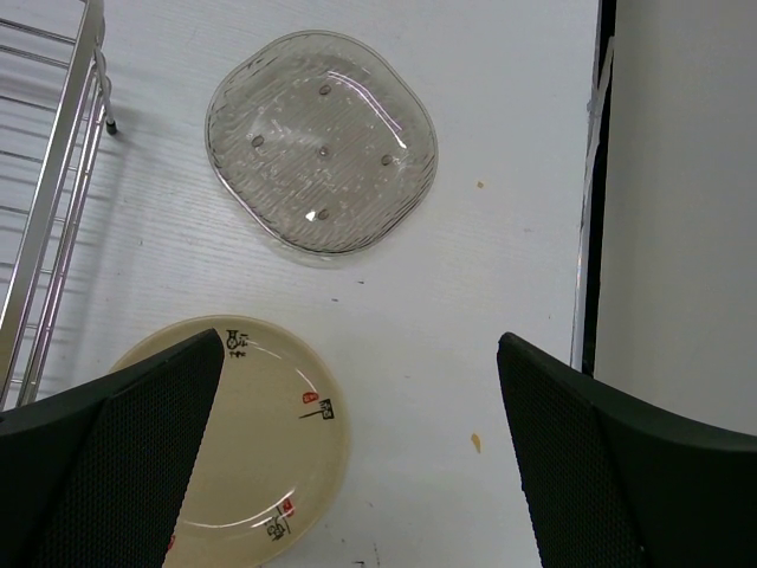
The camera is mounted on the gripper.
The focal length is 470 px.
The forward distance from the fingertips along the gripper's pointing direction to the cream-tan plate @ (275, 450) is 2.6 centimeters.
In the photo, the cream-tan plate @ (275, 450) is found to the left of the gripper.
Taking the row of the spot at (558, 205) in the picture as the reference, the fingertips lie below it.
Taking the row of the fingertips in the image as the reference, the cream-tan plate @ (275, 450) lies below it.
